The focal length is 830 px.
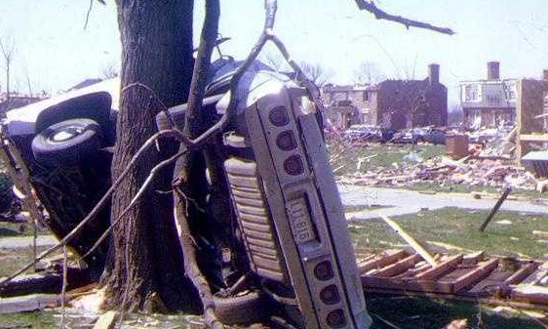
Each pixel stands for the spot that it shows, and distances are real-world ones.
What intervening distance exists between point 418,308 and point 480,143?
35616mm

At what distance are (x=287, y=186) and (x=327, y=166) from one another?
1.03 feet

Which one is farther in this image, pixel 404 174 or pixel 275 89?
pixel 404 174

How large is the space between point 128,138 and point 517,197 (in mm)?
14988

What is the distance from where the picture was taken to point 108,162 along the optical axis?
7310mm

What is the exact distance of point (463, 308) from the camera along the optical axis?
21.9 ft

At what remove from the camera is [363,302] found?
5293 mm

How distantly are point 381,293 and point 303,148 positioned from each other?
2455 mm

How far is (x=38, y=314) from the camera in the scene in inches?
261

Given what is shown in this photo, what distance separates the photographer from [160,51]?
22.3 feet

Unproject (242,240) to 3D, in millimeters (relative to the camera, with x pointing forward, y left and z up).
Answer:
(5656, 216, -519)

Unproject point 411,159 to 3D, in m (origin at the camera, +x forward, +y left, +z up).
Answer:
(34.95, -5.82, 0.21)

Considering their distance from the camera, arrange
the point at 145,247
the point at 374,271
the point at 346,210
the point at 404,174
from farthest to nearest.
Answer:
the point at 404,174, the point at 346,210, the point at 374,271, the point at 145,247

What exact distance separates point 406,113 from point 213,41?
225ft

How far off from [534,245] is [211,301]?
713 cm

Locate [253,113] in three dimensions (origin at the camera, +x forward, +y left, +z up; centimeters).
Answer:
(521, 13, 32)

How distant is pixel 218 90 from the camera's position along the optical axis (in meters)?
6.33

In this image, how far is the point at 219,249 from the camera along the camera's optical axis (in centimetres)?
601

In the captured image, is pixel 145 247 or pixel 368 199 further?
pixel 368 199

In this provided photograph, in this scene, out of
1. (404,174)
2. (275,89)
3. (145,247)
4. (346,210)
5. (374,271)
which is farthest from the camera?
(404,174)

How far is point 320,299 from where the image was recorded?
5.14 metres

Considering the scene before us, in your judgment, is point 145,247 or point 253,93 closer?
point 253,93

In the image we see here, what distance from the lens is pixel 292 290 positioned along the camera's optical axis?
5.32 meters
